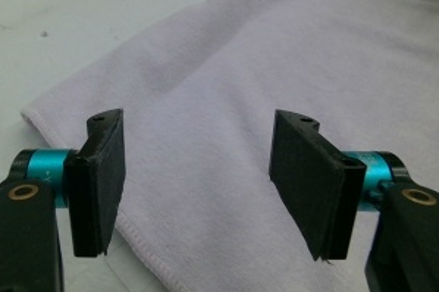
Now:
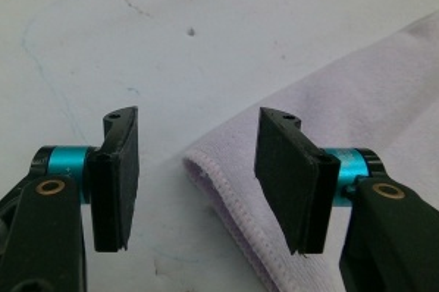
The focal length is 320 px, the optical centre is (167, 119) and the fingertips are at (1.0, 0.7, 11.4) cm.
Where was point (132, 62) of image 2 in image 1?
out of view
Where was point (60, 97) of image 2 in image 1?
out of view
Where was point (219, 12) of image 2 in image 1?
[69, 16]
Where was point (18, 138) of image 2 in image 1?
out of view
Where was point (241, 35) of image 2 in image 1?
[85, 29]
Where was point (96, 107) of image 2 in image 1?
out of view
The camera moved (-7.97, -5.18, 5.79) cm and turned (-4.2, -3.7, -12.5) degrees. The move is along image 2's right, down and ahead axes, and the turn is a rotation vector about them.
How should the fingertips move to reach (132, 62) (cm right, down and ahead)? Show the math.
In image 1: out of view, so can't triangulate
Estimated depth ~ 18.3 cm
Right of the camera = (x - centre x) * depth / focal length = (132 - 167) * 18.3 / 320 = -2.0 cm
Down from the camera = (y - centre y) * depth / focal length = (62 - 119) * 18.3 / 320 = -3.3 cm
Offset = (right, down, depth) - fingertips = (-2.0, -3.3, 18.3) - (1.0, 0.7, 11.4) = (-3.0, -4.0, 6.9) cm
Would the fingertips close on that exact spot? no
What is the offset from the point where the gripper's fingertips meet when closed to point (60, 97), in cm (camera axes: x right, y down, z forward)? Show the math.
In image 1: out of view, so can't triangulate
Estimated depth ~ 16.5 cm
Right of the camera = (x - centre x) * depth / focal length = (60 - 167) * 16.5 / 320 = -5.5 cm
Down from the camera = (y - centre y) * depth / focal length = (97 - 119) * 16.5 / 320 = -1.1 cm
Offset = (right, down, depth) - fingertips = (-5.5, -1.1, 16.5) - (1.0, 0.7, 11.4) = (-6.5, -1.8, 5.1) cm
Would the fingertips close on that exact spot? no
